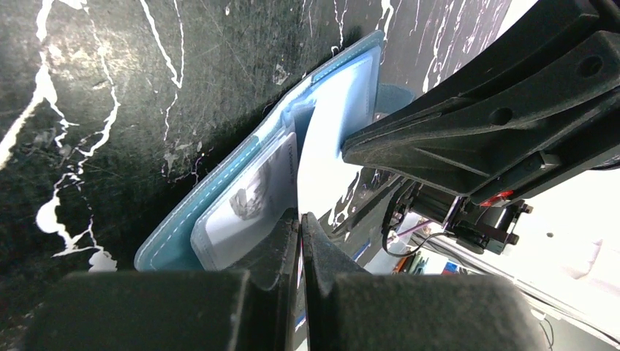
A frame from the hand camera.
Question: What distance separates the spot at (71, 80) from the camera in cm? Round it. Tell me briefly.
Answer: Maybe 7 cm.

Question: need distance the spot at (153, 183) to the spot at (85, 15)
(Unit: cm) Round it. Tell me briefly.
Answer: Straight line: 5 cm.

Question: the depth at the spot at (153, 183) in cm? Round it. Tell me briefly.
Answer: 10 cm or so.

